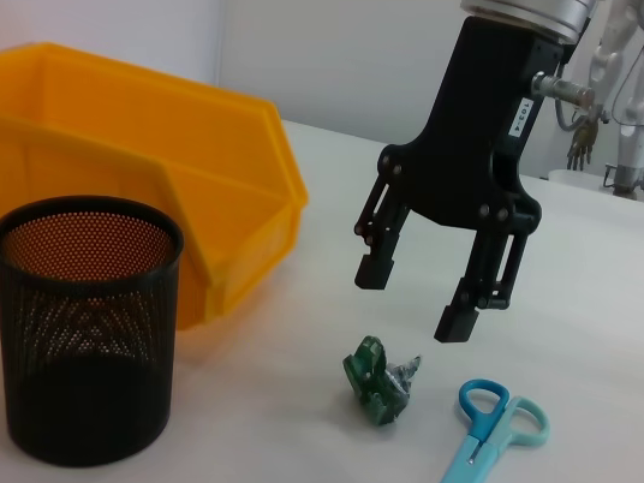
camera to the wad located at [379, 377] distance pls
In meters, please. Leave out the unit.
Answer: 0.394
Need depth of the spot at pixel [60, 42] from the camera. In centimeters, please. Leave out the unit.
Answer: 57.0
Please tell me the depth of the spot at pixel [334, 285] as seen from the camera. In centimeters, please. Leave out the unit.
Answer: 52.7
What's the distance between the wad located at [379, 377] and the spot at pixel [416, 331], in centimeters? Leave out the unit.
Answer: 10.2
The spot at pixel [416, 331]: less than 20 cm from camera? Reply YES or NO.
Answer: NO
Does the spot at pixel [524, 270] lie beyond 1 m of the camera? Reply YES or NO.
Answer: NO
